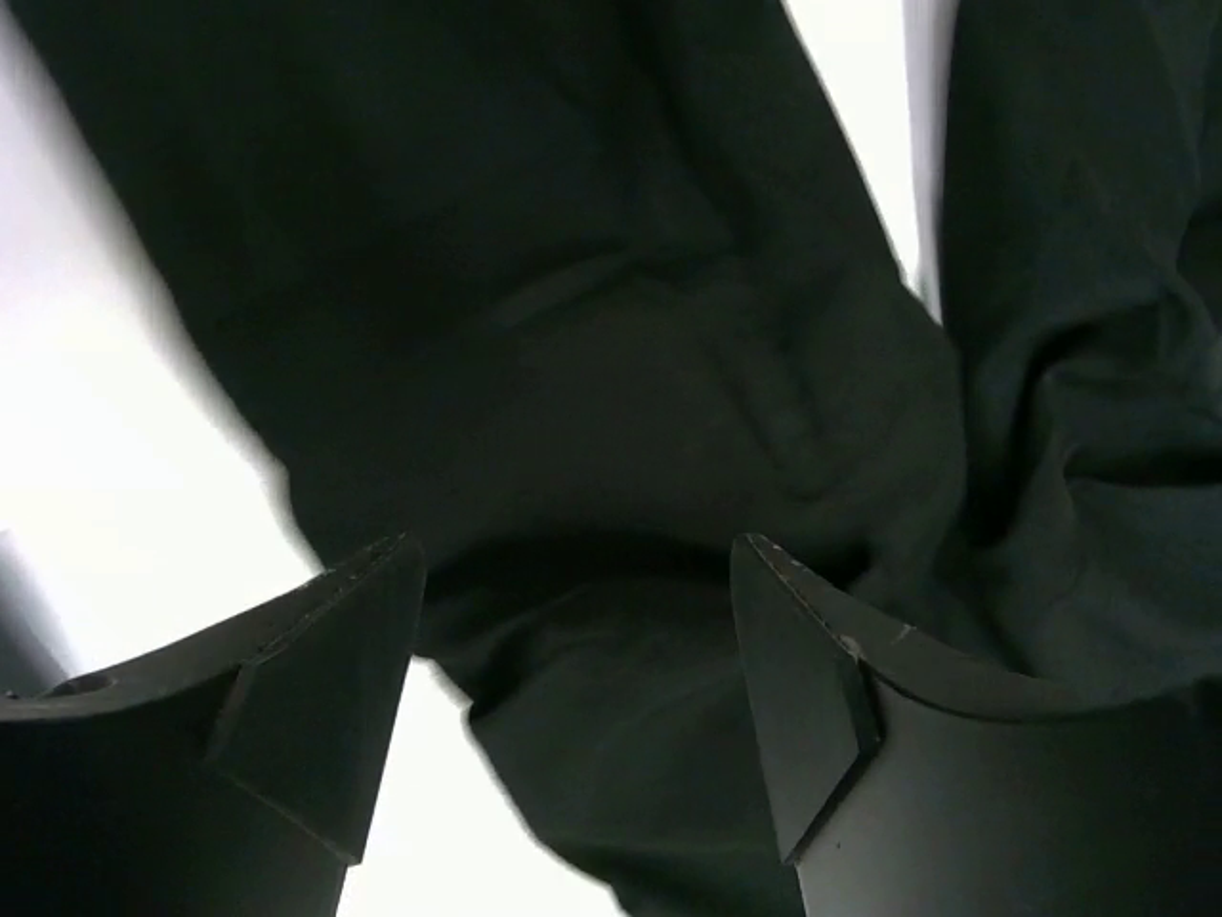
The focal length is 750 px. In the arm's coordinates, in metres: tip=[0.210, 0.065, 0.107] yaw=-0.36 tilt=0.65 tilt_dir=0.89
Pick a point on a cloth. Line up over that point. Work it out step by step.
Cloth: pixel (573, 346)
Where the gripper would land: (530, 443)
Error right in the image ≈ 0.014 m
Error up in the image ≈ 0.030 m
Image right, in the arm's axes = (cos(yaw), sin(yaw)) = (cos(-0.36), sin(-0.36)) = (0.936, -0.352)
Image up, in the arm's axes = (-sin(yaw), cos(yaw)) = (0.352, 0.936)
Move = error right × image right + error up × image up = 0.014 × (0.936, -0.352) + 0.030 × (0.352, 0.936) = (0.024, 0.023) m
New position = tip + move = (0.210, 0.065) + (0.024, 0.023) = (0.234, 0.088) m
Distance to move = √(0.024² + 0.023²) = 0.033 m
Lined up before moving (within 0.02 m)? 0.033 ≥ 0.02, so no
